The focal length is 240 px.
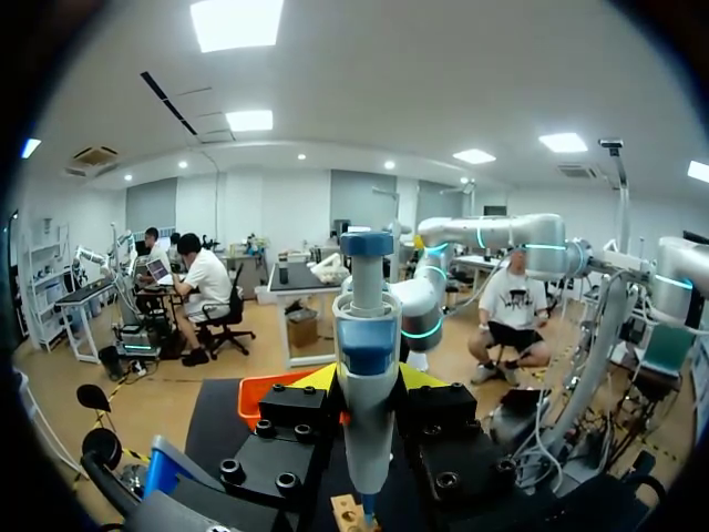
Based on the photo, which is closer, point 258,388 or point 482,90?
point 258,388

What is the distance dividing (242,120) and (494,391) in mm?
3880

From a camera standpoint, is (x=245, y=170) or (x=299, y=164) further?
(x=299, y=164)

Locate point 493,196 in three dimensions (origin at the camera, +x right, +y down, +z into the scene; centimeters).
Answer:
(386.5, -242.6, 605.8)

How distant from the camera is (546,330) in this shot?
8.400 ft

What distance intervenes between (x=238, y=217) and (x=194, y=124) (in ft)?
8.215

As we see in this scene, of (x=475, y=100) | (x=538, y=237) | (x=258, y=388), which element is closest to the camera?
(x=538, y=237)

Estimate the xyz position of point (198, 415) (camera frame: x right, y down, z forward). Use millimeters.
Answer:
(-461, 382, 444)

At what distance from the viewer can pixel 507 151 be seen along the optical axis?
10.100 ft

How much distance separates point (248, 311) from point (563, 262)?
3.530 metres

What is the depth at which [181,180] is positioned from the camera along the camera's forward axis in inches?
146.97

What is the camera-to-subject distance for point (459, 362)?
207.8 centimetres

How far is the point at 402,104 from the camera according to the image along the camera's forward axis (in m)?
2.157

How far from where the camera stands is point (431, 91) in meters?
1.789

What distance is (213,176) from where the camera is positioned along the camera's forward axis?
406.7 cm

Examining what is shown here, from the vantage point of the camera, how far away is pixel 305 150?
3500 mm

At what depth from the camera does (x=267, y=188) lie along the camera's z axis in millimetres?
4591

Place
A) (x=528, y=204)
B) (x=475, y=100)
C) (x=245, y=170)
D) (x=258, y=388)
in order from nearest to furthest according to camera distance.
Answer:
(x=258, y=388) → (x=475, y=100) → (x=245, y=170) → (x=528, y=204)

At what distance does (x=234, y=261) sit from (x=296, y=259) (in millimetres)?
1067

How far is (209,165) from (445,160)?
4753 mm

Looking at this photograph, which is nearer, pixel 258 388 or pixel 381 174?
pixel 258 388

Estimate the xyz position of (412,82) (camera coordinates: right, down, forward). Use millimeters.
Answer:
(457, -1882, 1663)

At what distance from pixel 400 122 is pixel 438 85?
42.00 inches
